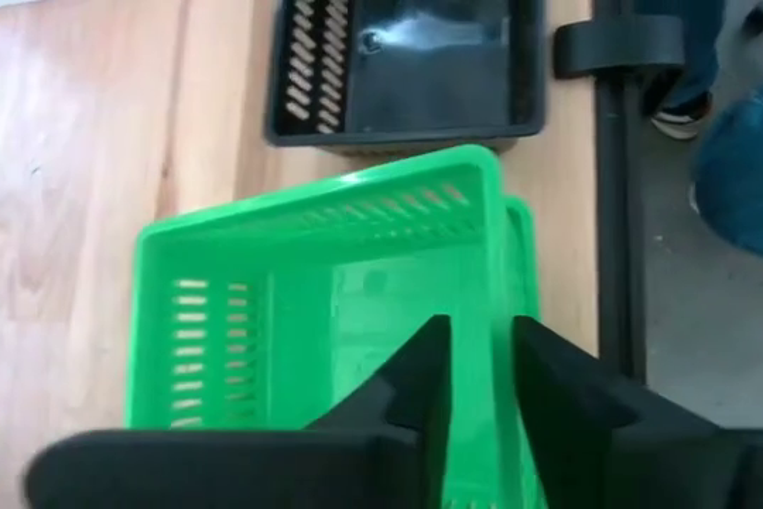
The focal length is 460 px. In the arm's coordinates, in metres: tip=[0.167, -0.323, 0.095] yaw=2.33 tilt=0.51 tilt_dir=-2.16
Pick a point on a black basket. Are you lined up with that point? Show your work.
Black basket: pixel (407, 75)
Where the gripper would land: (484, 334)
Offset right in the image ~ -0.039 m
Offset up in the image ~ 0.133 m
Image right, in the arm's axes = (cos(yaw), sin(yaw)) = (cos(2.33), sin(2.33)) = (-0.688, 0.725)
Image up, in the arm's axes = (-sin(yaw), cos(yaw)) = (-0.725, -0.688)
Move = offset right * image right + offset up * image up = -0.039 * (-0.688, 0.725) + 0.133 * (-0.725, -0.688) = (-0.070, -0.120) m
Goal = tip + move = (0.167, -0.323) + (-0.070, -0.120) = (0.097, -0.443) m
Distance to move = sqrt((-0.070)**2 + (-0.120)**2) = 0.139 m
Lined up (within 0.02 m)? 0.139 >= 0.02, so no
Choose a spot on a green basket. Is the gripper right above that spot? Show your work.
Green basket: pixel (294, 277)
Where the gripper would land: (484, 334)
Offset right in the image ~ -0.094 m
Offset up in the image ~ 0.026 m
Image right, in the arm's axes = (cos(yaw), sin(yaw)) = (cos(2.33), sin(2.33)) = (-0.688, 0.725)
Image up, in the arm's axes = (-sin(yaw), cos(yaw)) = (-0.725, -0.688)
Move = offset right * image right + offset up * image up = -0.094 * (-0.688, 0.725) + 0.026 * (-0.725, -0.688) = (0.046, -0.086) m
Goal = tip + move = (0.167, -0.323) + (0.046, -0.086) = (0.213, -0.409) m
Distance to move = sqrt(0.046**2 + (-0.086)**2) = 0.098 m
Lined up (within 0.02 m)? 0.098 >= 0.02, so no
